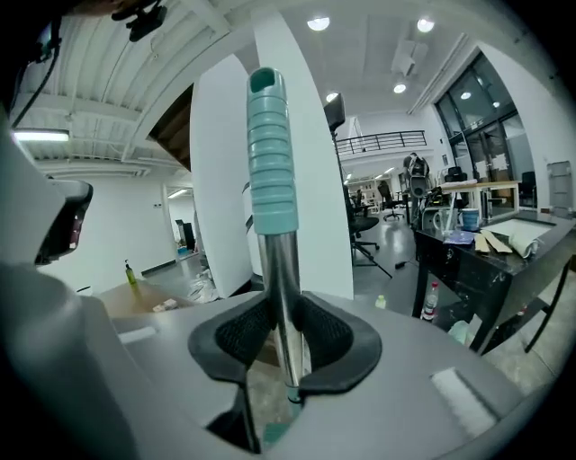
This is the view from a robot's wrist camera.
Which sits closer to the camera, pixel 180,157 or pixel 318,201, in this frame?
Pixel 318,201.
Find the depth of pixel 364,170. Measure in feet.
Approx. 18.8 ft.
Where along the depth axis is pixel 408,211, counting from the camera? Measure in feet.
Approx. 8.5 ft.
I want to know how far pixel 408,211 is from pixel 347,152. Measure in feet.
Approx. 14.2 ft.
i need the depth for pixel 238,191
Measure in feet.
Approx. 4.5 ft.
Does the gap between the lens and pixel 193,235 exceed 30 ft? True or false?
False.
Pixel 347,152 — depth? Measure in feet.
Approx. 18.4 ft.
